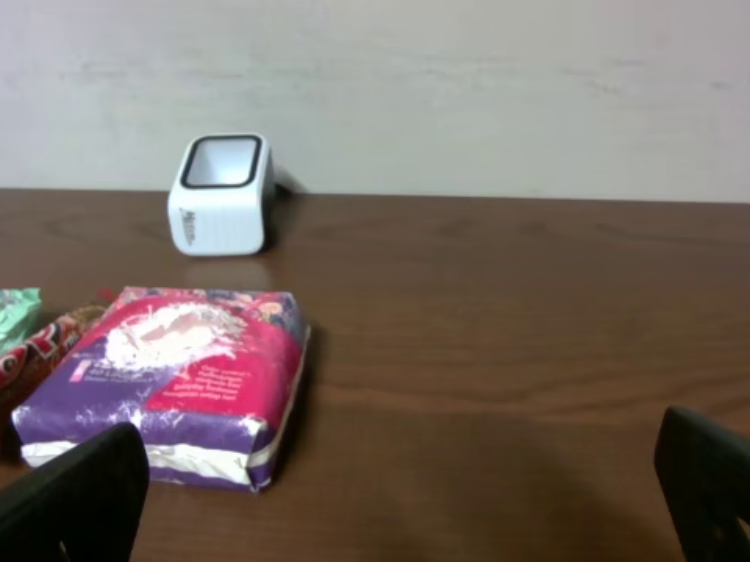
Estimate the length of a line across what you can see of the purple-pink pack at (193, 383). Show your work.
True size ≈ 13.0 cm
Opposite edges: (54, 371), (294, 393)
Size in the image = sqrt((294 - 54)^2 + (393 - 371)^2) = 241 px
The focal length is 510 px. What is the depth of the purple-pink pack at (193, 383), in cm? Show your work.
Distance = focal length * true size / size in the image = 510 * 13.0 / 241 = 27.5 cm
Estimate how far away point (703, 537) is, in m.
0.08
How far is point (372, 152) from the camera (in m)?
0.59
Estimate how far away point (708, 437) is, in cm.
8.0
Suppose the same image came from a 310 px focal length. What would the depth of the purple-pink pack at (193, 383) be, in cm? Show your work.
Distance = focal length * true size / size in the image = 310 * 13.0 / 241 = 16.7 cm
